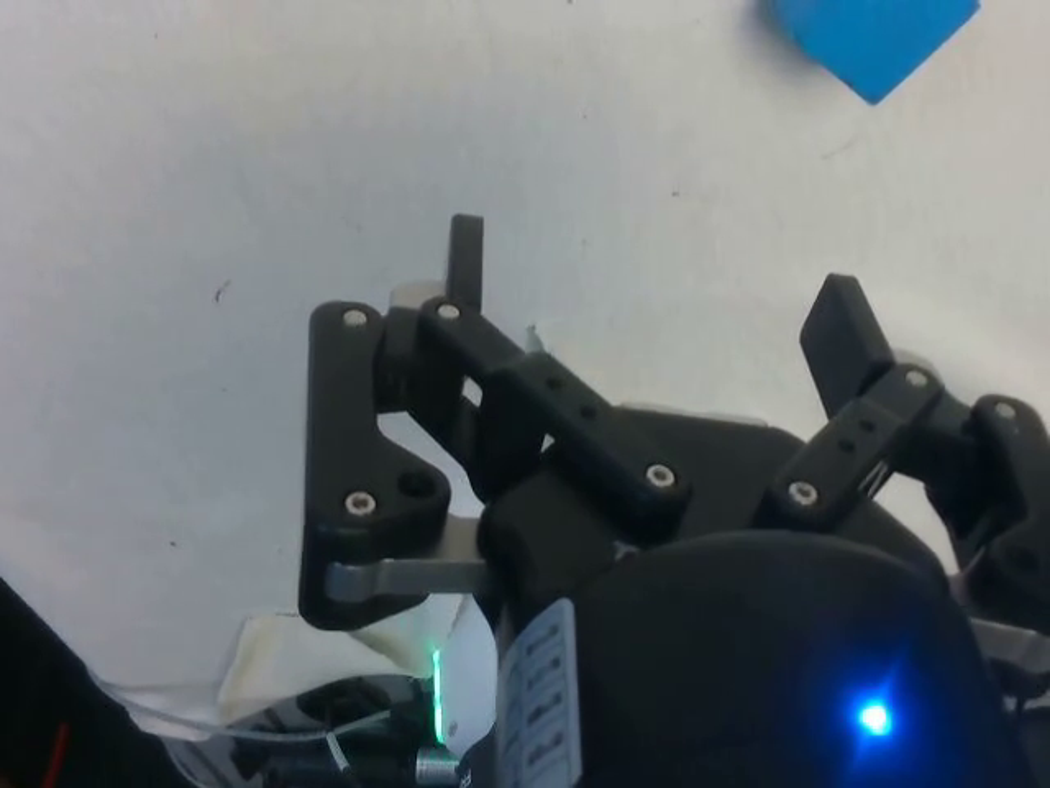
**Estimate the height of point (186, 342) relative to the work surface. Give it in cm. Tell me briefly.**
It's 0.0 cm up.

